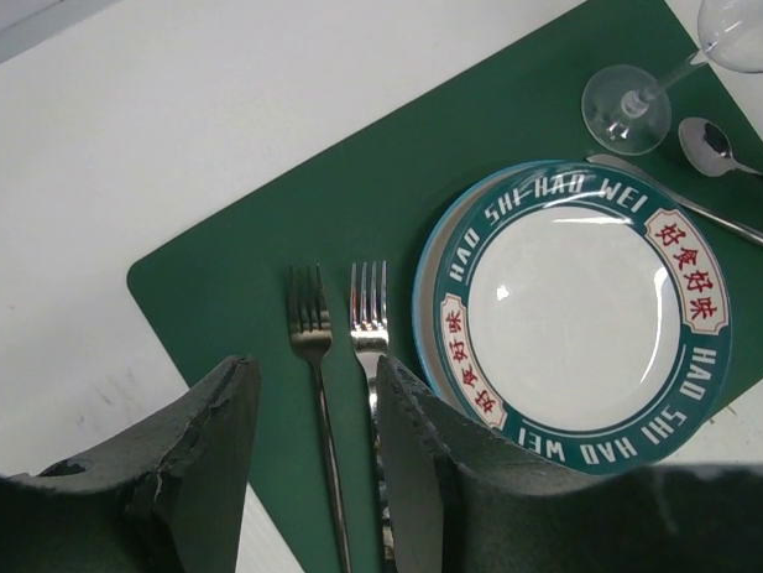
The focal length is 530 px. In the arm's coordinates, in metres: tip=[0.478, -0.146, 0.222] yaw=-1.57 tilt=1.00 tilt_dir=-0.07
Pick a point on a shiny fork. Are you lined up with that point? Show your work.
Shiny fork: at (369, 302)
Where the gripper would land if lowered straight down: (279, 397)
Gap right in the picture ≈ 0.058 m
Gap up in the picture ≈ 0.062 m
Picture right, in the arm's axes = (cos(yaw), sin(yaw)) = (cos(-1.57), sin(-1.57)) = (0.001, -1.000)
Picture up, in the arm's axes = (-sin(yaw), cos(yaw)) = (1.000, 0.001)
Move = gap right × picture right + gap up × picture up = 0.058 × (0.001, -1.000) + 0.062 × (1.000, 0.001) = (0.062, -0.058) m
Goal = tip + move = (0.478, -0.146) + (0.062, -0.058) = (0.540, -0.204) m
Distance to move = √(0.062² + (-0.058)²) = 0.085 m
Lined up (within 0.02 m)? 0.085 ≥ 0.02, so no
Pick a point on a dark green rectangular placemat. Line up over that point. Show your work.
Dark green rectangular placemat: at (350, 209)
Where the gripper would land if lowered straight down: (279, 397)
Gap right in the picture ≈ 0.046 m
Gap up in the picture ≈ 0.126 m
Picture right, in the arm's axes = (cos(yaw), sin(yaw)) = (cos(-1.57), sin(-1.57)) = (0.001, -1.000)
Picture up, in the arm's axes = (-sin(yaw), cos(yaw)) = (1.000, 0.001)
Move = gap right × picture right + gap up × picture up = 0.046 × (0.001, -1.000) + 0.126 × (1.000, 0.001) = (0.126, -0.046) m
Goal = tip + move = (0.478, -0.146) + (0.126, -0.046) = (0.604, -0.192) m
Distance to move = √(0.126² + (-0.046)²) = 0.134 m
Already lined up (within 0.02 m)? 0.134 ≥ 0.02, so no
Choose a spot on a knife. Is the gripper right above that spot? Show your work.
Knife: at (758, 238)
Where the gripper would land if lowered straight down: (279, 397)
Gap right in the picture ≈ 0.348 m
Gap up in the picture ≈ 0.118 m
Picture right, in the arm's axes = (cos(yaw), sin(yaw)) = (cos(-1.57), sin(-1.57)) = (0.001, -1.000)
Picture up, in the arm's axes = (-sin(yaw), cos(yaw)) = (1.000, 0.001)
Move = gap right × picture right + gap up × picture up = 0.348 × (0.001, -1.000) + 0.118 × (1.000, 0.001) = (0.118, -0.348) m
Goal = tip + move = (0.478, -0.146) + (0.118, -0.348) = (0.596, -0.494) m
Distance to move = √(0.118² + (-0.348)²) = 0.367 m
Lined up (within 0.02 m)? 0.367 ≥ 0.02, so no
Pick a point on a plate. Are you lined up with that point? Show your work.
Plate: at (573, 310)
Where the gripper would land if lowered straight down: (279, 397)
Gap right in the picture ≈ 0.196 m
Gap up in the picture ≈ 0.059 m
Picture right, in the arm's axes = (cos(yaw), sin(yaw)) = (cos(-1.57), sin(-1.57)) = (0.001, -1.000)
Picture up, in the arm's axes = (-sin(yaw), cos(yaw)) = (1.000, 0.001)
Move = gap right × picture right + gap up × picture up = 0.196 × (0.001, -1.000) + 0.059 × (1.000, 0.001) = (0.059, -0.196) m
Goal = tip + move = (0.478, -0.146) + (0.059, -0.196) = (0.537, -0.342) m
Distance to move = √(0.059² + (-0.196)²) = 0.205 m
Lined up (within 0.02 m)? 0.205 ≥ 0.02, so no
